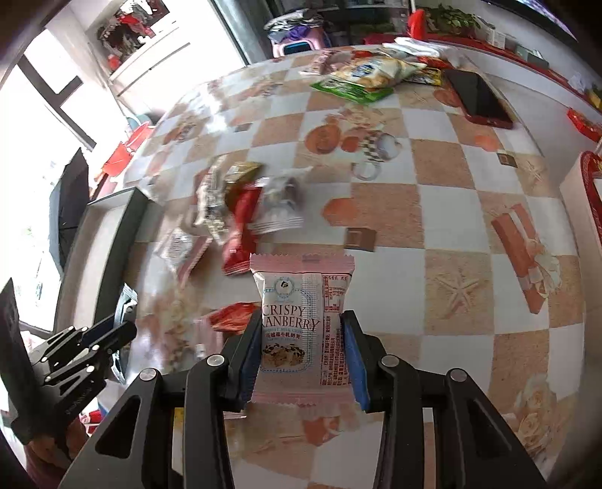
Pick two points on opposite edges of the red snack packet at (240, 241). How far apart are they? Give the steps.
Physical size ≈ 8.5 cm
Edges: (231, 274), (257, 187)
Size in pixels = √((257 − 231)² + (274 − 187)²) = 91 px
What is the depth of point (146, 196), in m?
0.293
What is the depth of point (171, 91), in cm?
138.7
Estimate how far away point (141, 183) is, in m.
0.336
